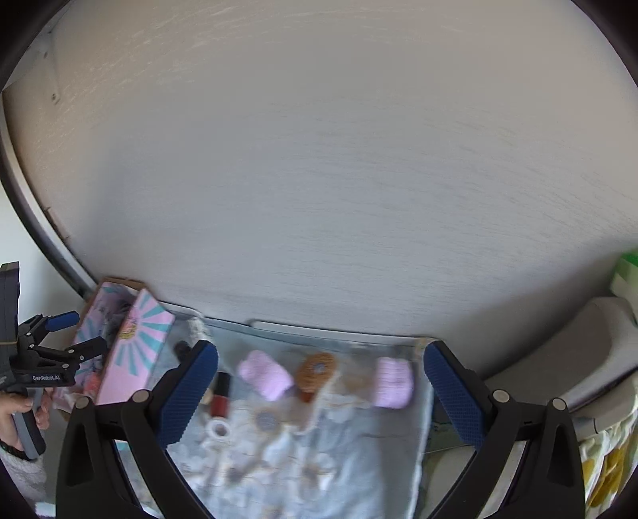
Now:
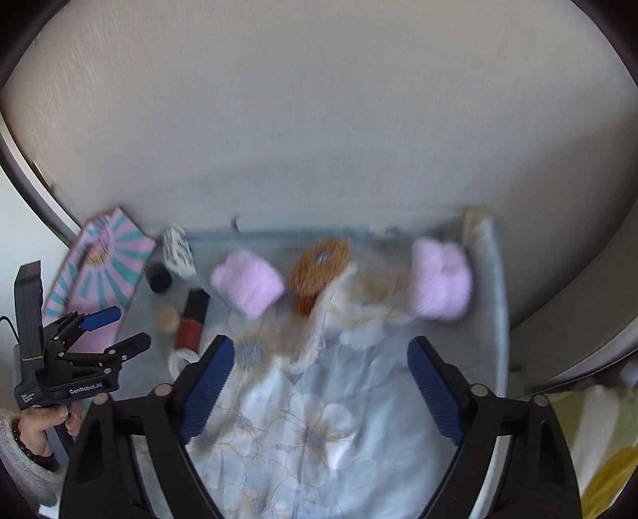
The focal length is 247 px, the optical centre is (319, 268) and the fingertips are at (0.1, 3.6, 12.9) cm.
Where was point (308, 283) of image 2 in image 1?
[311, 386]
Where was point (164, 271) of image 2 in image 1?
[188, 348]
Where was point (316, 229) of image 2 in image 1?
[312, 338]
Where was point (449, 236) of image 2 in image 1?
[403, 354]
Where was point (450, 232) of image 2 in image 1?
[405, 351]
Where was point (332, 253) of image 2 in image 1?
[326, 367]
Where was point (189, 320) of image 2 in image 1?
[219, 396]
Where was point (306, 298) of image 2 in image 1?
[308, 393]
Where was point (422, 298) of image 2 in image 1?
[379, 393]
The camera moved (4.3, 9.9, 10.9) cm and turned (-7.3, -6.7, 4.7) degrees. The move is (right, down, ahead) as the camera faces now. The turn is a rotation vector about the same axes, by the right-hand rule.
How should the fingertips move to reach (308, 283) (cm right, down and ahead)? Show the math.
Match in image 1: (311, 386)
Lens distortion: too large to triangulate
Estimated depth ≈ 20.2 cm
Right of the camera = (x - centre x) * depth / focal length = (308 - 319) * 20.2 / 247 = -0.9 cm
Down from the camera = (y - centre y) * depth / focal length = (283 - 268) * 20.2 / 247 = 1.2 cm
Offset = (right, down, depth) - fingertips = (-0.9, 1.2, 20.2) - (0.1, 3.6, 12.9) = (-1.0, -2.4, 7.3) cm
Is that point where the fingertips would close? no
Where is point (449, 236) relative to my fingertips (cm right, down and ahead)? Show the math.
Match in image 1: (403, 354)
Lens distortion: too large to triangulate
Estimated depth ≈ 22.2 cm
Right of the camera ≈ 13.1 cm
Down from the camera ≈ -3.2 cm
Offset = (right, down, depth) - fingertips = (13.1, -3.2, 22.2) - (0.1, 3.6, 12.9) = (13.0, -6.8, 9.3) cm
Is that point where the fingertips would close? no
